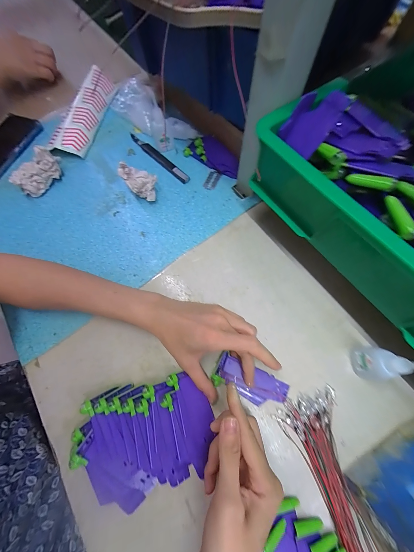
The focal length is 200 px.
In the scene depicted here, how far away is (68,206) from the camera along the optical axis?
0.35m

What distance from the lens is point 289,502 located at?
21.2 cm

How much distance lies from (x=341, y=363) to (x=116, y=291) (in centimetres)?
30.0

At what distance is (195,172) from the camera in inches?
14.34

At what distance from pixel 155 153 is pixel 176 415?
1.375 feet

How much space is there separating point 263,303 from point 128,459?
239mm

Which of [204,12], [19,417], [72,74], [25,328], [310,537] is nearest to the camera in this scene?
[204,12]

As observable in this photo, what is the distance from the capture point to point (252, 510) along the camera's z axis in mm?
160

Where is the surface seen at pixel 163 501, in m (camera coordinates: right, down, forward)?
(-0.047, 0.243, 0.219)

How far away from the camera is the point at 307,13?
158 millimetres

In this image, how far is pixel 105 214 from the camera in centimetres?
34.1

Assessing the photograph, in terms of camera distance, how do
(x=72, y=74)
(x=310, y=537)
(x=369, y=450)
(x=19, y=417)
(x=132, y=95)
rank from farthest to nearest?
(x=72, y=74) > (x=132, y=95) > (x=19, y=417) > (x=369, y=450) > (x=310, y=537)

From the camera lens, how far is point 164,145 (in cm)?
37.0

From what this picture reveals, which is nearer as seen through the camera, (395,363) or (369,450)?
(395,363)

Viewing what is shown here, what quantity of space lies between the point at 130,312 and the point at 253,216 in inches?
9.38

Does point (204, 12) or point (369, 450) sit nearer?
point (204, 12)

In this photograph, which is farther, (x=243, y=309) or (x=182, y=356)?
(x=243, y=309)

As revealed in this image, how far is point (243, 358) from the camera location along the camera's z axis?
0.766 ft

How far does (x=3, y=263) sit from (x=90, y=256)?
3.84 inches

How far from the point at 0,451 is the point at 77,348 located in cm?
14.9

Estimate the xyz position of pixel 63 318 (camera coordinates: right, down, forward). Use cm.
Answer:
(-20.0, 5.9, 28.2)

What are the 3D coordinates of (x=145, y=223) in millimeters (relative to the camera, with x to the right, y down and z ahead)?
(-101, -87, 333)

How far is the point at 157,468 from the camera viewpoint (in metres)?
0.22
